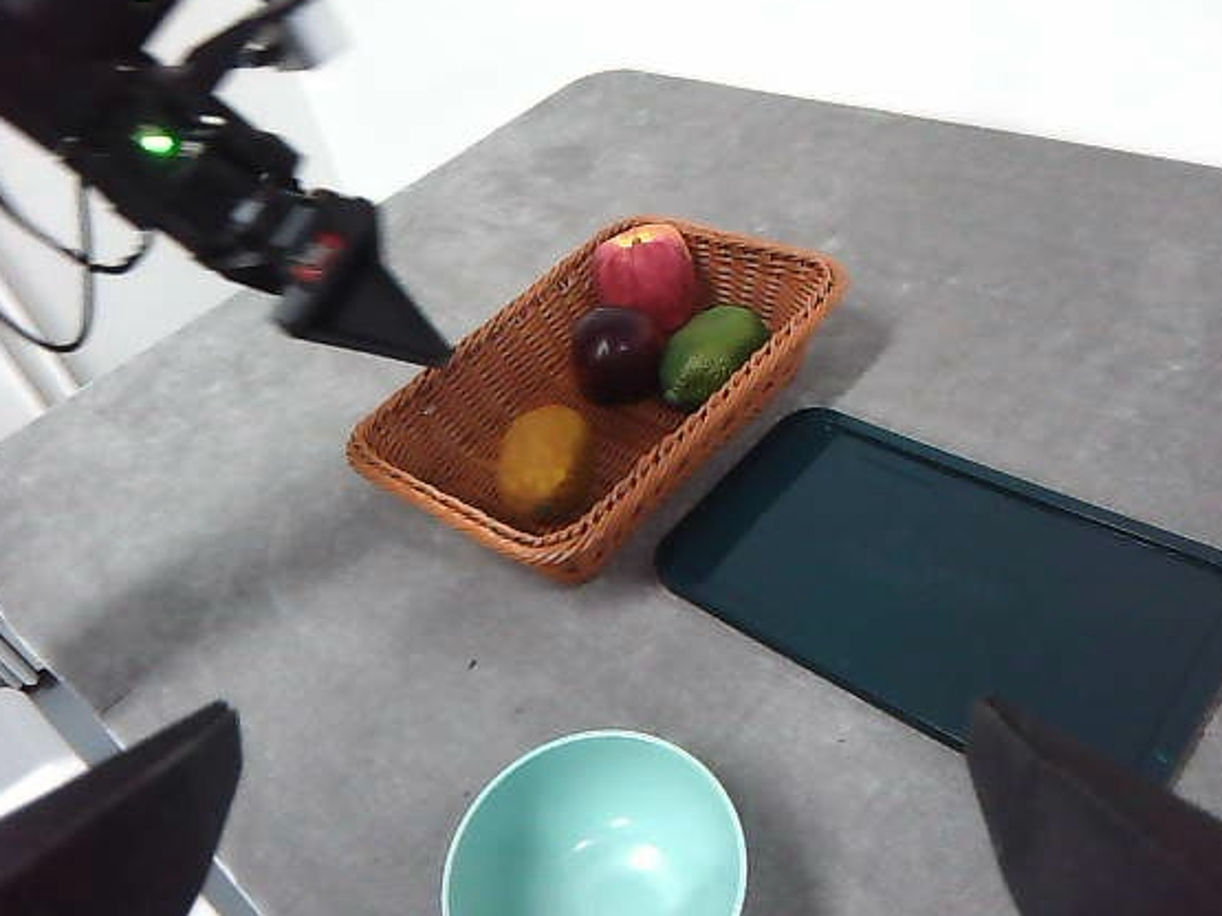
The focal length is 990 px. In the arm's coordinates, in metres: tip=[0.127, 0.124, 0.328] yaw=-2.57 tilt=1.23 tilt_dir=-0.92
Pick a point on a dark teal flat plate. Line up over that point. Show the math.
Dark teal flat plate: pixel (961, 584)
Spot straight below the gripper: below the picture
Offset right in the picture ≈ 0.118 m
Offset up in the picture ≈ 0.278 m
Picture right, in the arm's axes = (cos(yaw), sin(yaw)) = (cos(-2.57), sin(-2.57)) = (-0.841, -0.541)
Picture up, in the arm's axes = (-sin(yaw), cos(yaw)) = (0.541, -0.841)
Move = offset right × picture right + offset up × picture up = 0.118 × (-0.841, -0.541) + 0.278 × (0.541, -0.841) = (0.051, -0.298) m
New position = tip + move = (0.127, 0.124) + (0.051, -0.298) = (0.178, -0.174) m
Length of the move = √(0.051² + (-0.298)²) = 0.302 m
Already lined up (within 0.02 m)? 0.302 ≥ 0.02, so no
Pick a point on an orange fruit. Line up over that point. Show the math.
Orange fruit: pixel (542, 463)
Spot straight below the gripper: below the picture
Offset right in the picture ≈ -0.089 m
Offset up in the picture ≈ 0.353 m
Picture right, in the arm's axes = (cos(yaw), sin(yaw)) = (cos(-2.57), sin(-2.57)) = (-0.841, -0.541)
Picture up, in the arm's axes = (-sin(yaw), cos(yaw)) = (0.541, -0.841)
Move = offset right × picture right + offset up × picture up = -0.089 × (-0.841, -0.541) + 0.353 × (0.541, -0.841) = (0.266, -0.249) m
New position = tip + move = (0.127, 0.124) + (0.266, -0.249) = (0.393, -0.125) m
Length of the move = √(0.266² + (-0.249)²) = 0.364 m
Already lined up (within 0.02 m)? 0.364 ≥ 0.02, so no
